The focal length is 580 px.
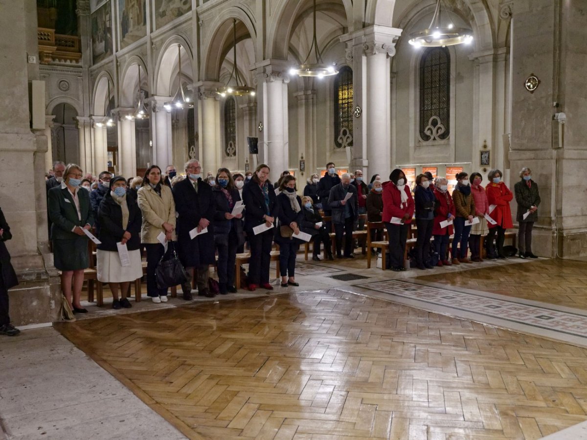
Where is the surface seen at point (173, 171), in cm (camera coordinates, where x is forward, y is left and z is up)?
(1315, 274, 111)

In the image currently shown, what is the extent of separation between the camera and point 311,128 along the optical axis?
74.4ft

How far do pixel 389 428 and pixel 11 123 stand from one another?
447 centimetres

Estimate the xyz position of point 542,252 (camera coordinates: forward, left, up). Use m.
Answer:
(9.77, -4.22, -0.54)

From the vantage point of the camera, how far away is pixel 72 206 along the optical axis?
5902 millimetres

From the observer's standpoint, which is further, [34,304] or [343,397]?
[34,304]

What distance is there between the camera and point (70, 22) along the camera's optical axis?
2831 centimetres

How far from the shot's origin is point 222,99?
28.4 metres

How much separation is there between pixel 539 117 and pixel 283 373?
24.4ft

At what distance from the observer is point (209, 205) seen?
6805 mm

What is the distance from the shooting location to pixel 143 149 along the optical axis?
114 ft

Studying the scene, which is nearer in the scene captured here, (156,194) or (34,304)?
(34,304)

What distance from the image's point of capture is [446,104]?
57.6 feet

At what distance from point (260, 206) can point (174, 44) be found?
590 inches

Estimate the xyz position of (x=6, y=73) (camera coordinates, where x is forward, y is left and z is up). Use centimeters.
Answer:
(547, 273, 140)

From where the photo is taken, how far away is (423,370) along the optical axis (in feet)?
14.0

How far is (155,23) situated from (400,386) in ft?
66.5

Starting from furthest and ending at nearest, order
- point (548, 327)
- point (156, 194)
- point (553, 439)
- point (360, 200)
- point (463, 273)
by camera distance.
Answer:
1. point (360, 200)
2. point (463, 273)
3. point (156, 194)
4. point (548, 327)
5. point (553, 439)

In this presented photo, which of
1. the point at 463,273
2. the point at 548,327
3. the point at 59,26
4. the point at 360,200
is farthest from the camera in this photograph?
the point at 59,26

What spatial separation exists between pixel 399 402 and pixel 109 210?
12.7 ft

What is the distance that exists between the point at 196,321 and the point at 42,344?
4.75 ft

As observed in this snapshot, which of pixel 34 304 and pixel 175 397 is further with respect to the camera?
pixel 34 304

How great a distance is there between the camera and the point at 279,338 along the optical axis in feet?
16.8
